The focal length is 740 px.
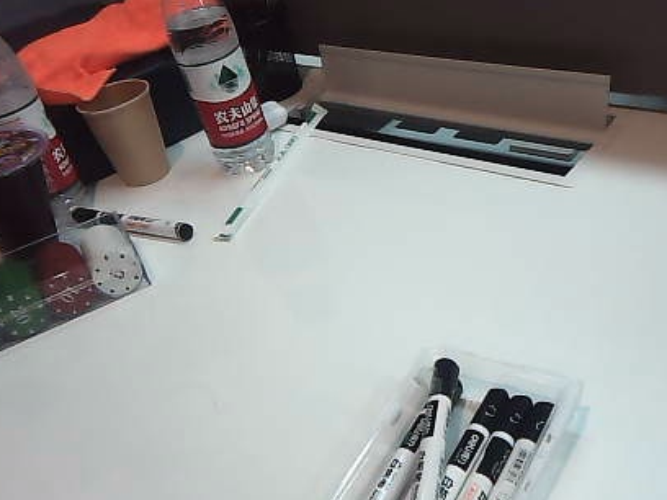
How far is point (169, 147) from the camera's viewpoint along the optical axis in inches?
35.19

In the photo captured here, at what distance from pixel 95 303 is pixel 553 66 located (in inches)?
19.70

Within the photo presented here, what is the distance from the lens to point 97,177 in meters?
0.848

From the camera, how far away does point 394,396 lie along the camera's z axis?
19.50 inches

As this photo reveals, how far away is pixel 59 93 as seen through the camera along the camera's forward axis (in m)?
0.798

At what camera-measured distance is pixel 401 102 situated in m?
0.871

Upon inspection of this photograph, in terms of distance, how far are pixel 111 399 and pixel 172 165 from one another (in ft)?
1.186

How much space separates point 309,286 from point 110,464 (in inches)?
8.02

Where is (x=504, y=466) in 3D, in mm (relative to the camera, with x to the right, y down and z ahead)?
(97, 124, 413)

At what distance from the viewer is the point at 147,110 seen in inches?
31.56

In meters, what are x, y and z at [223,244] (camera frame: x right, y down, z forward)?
(-0.101, -0.005, 0.699)

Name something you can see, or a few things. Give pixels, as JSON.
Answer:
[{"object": "clear packaging box", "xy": [556, 456]}]

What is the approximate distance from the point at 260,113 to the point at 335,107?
5.49 inches

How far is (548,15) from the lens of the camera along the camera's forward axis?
0.729 m

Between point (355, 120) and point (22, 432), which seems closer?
point (22, 432)

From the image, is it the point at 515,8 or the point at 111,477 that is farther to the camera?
the point at 515,8

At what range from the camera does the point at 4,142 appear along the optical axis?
0.692m

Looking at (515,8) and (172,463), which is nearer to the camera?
(172,463)
